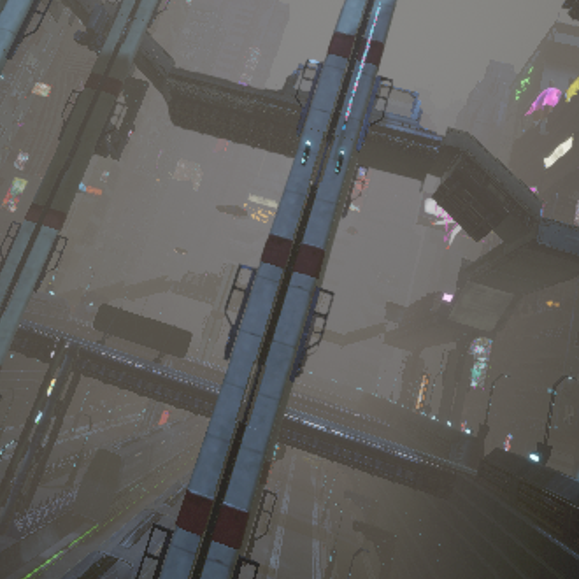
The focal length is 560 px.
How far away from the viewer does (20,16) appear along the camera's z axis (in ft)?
73.9

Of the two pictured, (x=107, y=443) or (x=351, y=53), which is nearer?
(x=351, y=53)

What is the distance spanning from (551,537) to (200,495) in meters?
13.4

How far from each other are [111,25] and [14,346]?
75.9 ft

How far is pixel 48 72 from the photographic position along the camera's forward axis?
6949 cm

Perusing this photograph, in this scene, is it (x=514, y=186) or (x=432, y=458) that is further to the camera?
(x=432, y=458)

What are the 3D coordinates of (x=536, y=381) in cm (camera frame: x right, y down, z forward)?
(2358, 809, 5687)

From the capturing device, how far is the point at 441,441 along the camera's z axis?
44.8m

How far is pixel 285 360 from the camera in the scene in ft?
66.5

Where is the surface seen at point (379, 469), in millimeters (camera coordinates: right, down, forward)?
(5540, 10598, 37575)

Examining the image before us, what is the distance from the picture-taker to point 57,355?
38860 mm

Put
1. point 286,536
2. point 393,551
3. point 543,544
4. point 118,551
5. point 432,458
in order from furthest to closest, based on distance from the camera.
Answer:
point 286,536 > point 393,551 > point 432,458 > point 118,551 > point 543,544

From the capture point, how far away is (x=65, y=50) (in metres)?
70.6

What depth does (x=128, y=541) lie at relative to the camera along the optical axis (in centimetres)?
2914

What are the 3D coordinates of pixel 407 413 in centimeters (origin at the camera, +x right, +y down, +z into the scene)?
(1246, 1226, 6322)

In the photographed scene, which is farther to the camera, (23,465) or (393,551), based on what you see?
(393,551)

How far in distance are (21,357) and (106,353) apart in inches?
1095

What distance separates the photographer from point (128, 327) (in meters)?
44.6

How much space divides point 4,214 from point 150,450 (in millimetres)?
36191

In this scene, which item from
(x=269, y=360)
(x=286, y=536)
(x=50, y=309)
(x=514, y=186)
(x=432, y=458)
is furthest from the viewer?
(x=50, y=309)

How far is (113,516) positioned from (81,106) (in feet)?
112

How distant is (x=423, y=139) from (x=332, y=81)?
532 inches

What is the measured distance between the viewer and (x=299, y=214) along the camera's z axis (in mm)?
20901
